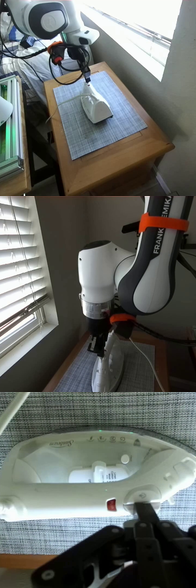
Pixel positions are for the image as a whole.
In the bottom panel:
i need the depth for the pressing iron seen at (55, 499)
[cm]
17.7 centimetres

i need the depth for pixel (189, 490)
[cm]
28.7 centimetres

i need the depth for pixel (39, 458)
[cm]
22.9 centimetres

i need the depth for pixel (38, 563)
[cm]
37.9 centimetres

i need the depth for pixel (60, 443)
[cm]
23.5 centimetres

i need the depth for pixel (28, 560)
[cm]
37.9 centimetres

